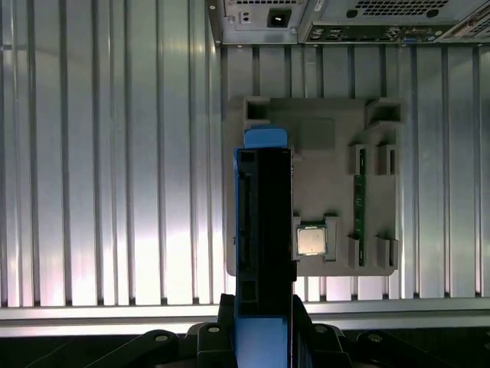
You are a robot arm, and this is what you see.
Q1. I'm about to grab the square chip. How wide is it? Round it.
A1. 3 cm

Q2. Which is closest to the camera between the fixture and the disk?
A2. The disk

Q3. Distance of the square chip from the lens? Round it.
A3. 36 cm

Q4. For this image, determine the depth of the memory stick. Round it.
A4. 36 cm

